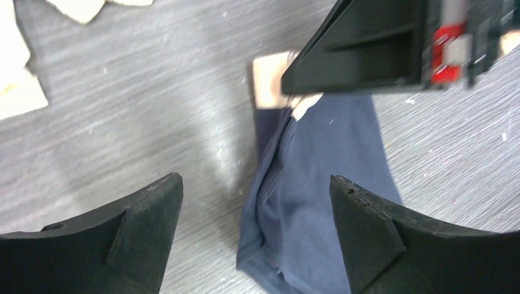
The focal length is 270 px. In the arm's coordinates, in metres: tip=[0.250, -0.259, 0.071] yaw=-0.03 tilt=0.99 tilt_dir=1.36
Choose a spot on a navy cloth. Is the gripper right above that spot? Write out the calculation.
Navy cloth: pixel (320, 146)
Going straight down, the gripper lands at: (237, 178)
Offset right in the image: about 0.068 m
Offset up in the image: about 0.027 m
Image right, in the arm's axes = (cos(yaw), sin(yaw)) = (cos(-0.03), sin(-0.03)) = (1.000, -0.030)
Image up, in the arm's axes = (-sin(yaw), cos(yaw)) = (0.030, 1.000)
Move = offset right * image right + offset up * image up = 0.068 * (1.000, -0.030) + 0.027 * (0.030, 1.000) = (0.069, 0.025) m
New position = tip + move = (0.250, -0.259) + (0.069, 0.025) = (0.319, -0.234) m
Distance to move = sqrt(0.069^2 + 0.025^2) = 0.073 m
Lined up (within 0.02 m)? 0.073 >= 0.02, so no
